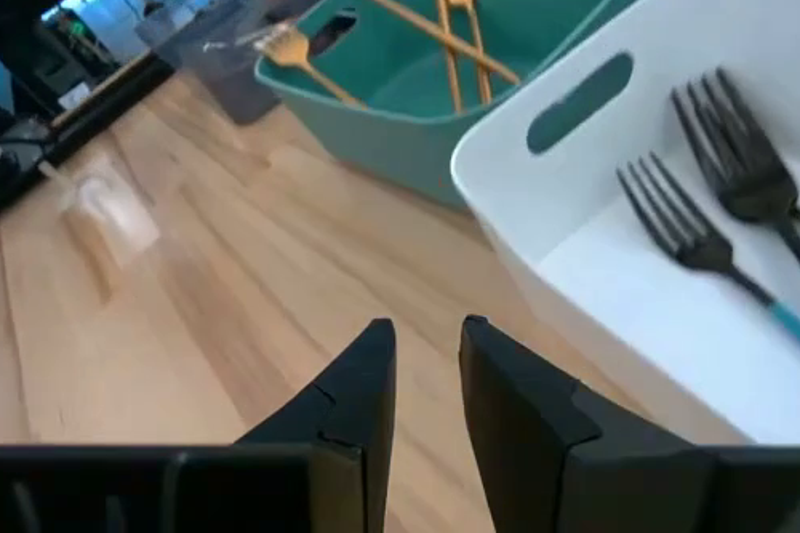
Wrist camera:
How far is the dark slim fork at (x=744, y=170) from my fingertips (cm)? 17.2 cm
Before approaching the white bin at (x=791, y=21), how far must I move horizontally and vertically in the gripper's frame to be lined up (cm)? right by 13.2 cm and up by 6.6 cm
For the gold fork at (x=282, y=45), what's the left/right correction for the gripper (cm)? left by 7.6 cm
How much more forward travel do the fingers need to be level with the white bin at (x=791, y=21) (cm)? 10.0 cm
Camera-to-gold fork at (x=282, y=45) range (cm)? 33.3 cm
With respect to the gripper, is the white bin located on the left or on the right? right
